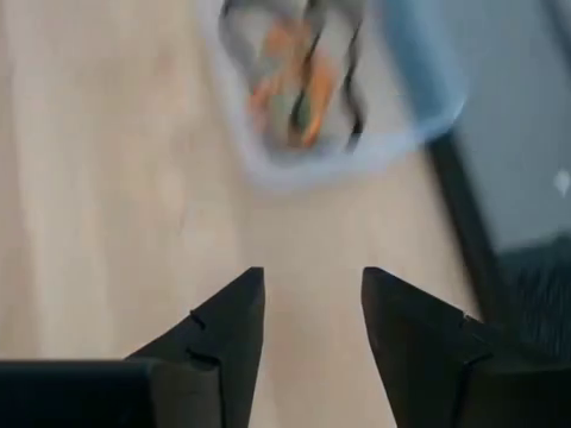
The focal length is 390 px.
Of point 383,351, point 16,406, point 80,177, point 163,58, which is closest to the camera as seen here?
point 16,406

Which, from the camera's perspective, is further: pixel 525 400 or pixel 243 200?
pixel 243 200

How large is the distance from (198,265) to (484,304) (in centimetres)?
20.4

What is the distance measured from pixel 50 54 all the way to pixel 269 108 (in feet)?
0.571

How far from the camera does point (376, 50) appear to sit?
0.313 meters

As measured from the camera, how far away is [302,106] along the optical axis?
0.274 m

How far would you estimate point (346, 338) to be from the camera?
0.265 meters

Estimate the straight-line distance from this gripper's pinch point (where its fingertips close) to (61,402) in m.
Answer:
0.080

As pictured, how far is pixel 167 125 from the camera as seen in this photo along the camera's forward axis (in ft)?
0.941

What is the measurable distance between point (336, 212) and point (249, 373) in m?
0.211

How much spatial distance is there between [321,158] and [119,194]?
0.491 ft

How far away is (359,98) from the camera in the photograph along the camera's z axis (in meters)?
0.304

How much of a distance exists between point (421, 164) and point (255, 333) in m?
0.250

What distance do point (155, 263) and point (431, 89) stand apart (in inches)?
8.48

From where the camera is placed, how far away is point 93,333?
0.248 m

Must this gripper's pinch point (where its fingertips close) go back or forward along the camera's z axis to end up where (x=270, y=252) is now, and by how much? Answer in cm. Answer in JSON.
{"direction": "forward", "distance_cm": 16.4}

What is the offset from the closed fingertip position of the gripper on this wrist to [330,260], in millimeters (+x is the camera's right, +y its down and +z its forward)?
(24, 14, 167)

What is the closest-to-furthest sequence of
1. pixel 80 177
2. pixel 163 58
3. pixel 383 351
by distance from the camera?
1. pixel 383 351
2. pixel 80 177
3. pixel 163 58

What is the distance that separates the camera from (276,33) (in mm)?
306

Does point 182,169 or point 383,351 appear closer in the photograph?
point 383,351

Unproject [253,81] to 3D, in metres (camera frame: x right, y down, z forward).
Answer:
(-0.025, -0.104, 0.301)

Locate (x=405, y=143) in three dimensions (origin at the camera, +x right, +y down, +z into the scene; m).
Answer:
(0.092, -0.055, 0.300)

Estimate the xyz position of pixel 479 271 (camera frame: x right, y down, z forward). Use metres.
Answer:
(0.138, 0.041, 0.277)

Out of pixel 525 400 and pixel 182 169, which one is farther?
pixel 182 169

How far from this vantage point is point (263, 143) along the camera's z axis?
29.1 centimetres

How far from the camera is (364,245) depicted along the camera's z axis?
0.923ft

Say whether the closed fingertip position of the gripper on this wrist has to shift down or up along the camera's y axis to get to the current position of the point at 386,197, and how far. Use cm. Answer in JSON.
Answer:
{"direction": "up", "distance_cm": 3.1}
